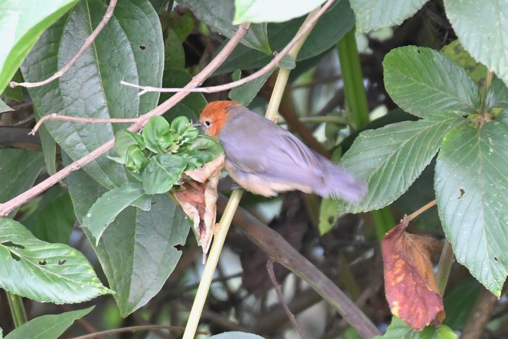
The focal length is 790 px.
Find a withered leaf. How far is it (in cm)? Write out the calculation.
Pixel: (201, 199)
Edge pixels: (202, 262), (205, 164)
Apparent size = sqrt((205 - 202)**2 + (262 - 164)**2) = 98 px
Physical size ~ 5.6 cm
Distance = focal length * physical size / apparent size = 790 * 5.6 / 98 = 45.1 cm
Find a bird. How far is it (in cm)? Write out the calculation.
Pixel: (274, 156)
Edge pixels: (199, 117), (360, 199)
Apparent size = sqrt((360 - 199)**2 + (199 - 117)**2) = 181 px
Physical size ~ 13.9 cm
Distance = focal length * physical size / apparent size = 790 * 13.9 / 181 = 60.7 cm
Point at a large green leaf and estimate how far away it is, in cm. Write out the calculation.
Pixel: (134, 244)
Edge pixels: (67, 160), (160, 288)
Apparent size = sqrt((160 - 67)**2 + (288 - 160)**2) = 158 px
Physical size ~ 10.1 cm
Distance = focal length * physical size / apparent size = 790 * 10.1 / 158 = 50.5 cm
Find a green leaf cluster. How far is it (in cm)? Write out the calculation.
Pixel: (164, 152)
Edge pixels: (110, 158), (220, 144)
Apparent size = sqrt((220 - 110)**2 + (158 - 144)**2) = 111 px
Physical size ~ 6.1 cm
Distance = focal length * physical size / apparent size = 790 * 6.1 / 111 = 43.4 cm
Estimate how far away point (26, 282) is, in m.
0.428
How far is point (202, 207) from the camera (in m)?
0.453
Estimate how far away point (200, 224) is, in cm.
45.2
